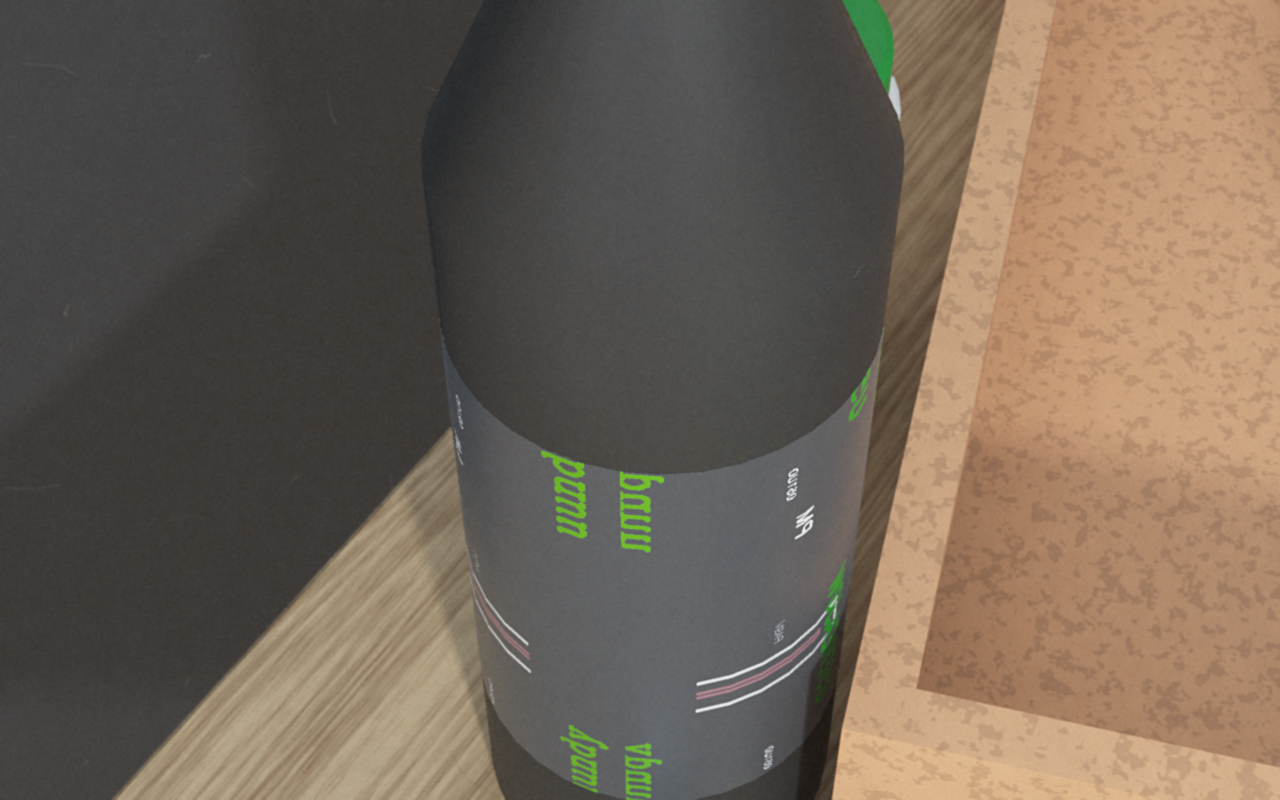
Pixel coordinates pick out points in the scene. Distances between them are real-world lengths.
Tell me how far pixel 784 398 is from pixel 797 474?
0.023m

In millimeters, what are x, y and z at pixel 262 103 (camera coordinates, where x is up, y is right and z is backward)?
(104, -132, -742)

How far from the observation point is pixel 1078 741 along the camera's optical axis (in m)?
0.390

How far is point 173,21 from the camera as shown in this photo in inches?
26.73

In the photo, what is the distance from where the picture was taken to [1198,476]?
20.35 inches

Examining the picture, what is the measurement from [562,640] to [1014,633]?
145 mm

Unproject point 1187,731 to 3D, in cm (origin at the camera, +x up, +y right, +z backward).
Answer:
(-7.4, 12.2, -47.3)

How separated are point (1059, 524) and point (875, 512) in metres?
0.044

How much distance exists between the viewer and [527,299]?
1.030 ft

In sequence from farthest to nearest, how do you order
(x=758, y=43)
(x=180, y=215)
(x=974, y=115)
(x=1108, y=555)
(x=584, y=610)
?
(x=180, y=215)
(x=974, y=115)
(x=1108, y=555)
(x=584, y=610)
(x=758, y=43)

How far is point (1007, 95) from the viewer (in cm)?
49.7

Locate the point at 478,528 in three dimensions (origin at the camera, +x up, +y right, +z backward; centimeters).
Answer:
(-2.3, -2.9, -38.3)

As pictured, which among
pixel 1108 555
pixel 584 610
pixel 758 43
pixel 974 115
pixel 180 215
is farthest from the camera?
pixel 180 215

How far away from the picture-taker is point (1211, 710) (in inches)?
18.75

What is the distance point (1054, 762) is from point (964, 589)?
11.2 centimetres

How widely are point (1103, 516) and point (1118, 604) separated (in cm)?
2.5

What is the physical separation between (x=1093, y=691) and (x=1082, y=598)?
25mm

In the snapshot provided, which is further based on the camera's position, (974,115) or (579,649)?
(974,115)

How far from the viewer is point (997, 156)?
48.4 cm

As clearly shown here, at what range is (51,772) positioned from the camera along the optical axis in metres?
0.820

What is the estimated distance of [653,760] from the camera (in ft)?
1.347

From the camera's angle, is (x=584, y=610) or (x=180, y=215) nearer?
(x=584, y=610)
